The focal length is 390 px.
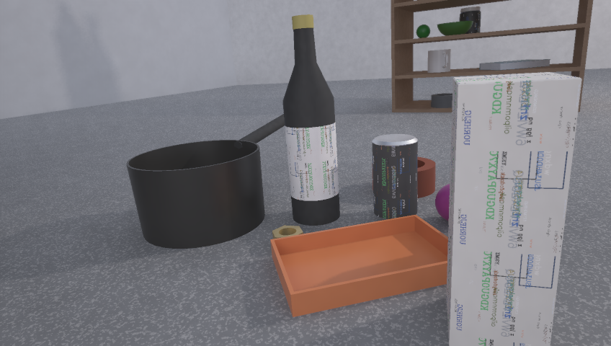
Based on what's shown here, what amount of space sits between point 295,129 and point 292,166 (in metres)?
0.06

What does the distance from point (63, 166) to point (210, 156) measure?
0.67m

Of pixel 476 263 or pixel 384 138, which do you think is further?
pixel 384 138

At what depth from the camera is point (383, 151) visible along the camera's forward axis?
21.97 inches

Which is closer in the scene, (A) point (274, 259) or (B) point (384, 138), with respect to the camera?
(A) point (274, 259)

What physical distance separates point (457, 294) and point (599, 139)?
0.91m

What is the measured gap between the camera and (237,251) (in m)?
0.53

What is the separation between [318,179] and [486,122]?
12.76 inches

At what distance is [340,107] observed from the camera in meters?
1.97

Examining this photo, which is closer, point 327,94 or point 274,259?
point 274,259

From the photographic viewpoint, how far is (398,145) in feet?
1.80

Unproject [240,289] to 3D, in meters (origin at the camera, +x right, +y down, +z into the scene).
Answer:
(-0.073, 0.131, 0.440)

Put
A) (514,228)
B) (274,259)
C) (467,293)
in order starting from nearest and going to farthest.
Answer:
(514,228), (467,293), (274,259)

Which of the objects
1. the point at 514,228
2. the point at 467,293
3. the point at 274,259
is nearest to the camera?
the point at 514,228

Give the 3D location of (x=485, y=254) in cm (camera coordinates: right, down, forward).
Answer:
(13.7, 6.2, 29.8)

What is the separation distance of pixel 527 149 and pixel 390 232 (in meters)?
0.29

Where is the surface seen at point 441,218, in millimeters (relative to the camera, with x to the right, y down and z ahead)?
(203, 68, 584)

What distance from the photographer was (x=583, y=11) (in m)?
1.37

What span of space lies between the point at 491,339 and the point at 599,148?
0.80 meters

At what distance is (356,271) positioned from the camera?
1.485 ft

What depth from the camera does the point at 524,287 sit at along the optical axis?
296 mm

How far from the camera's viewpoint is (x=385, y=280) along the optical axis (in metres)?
0.40

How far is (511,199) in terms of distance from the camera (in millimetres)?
281
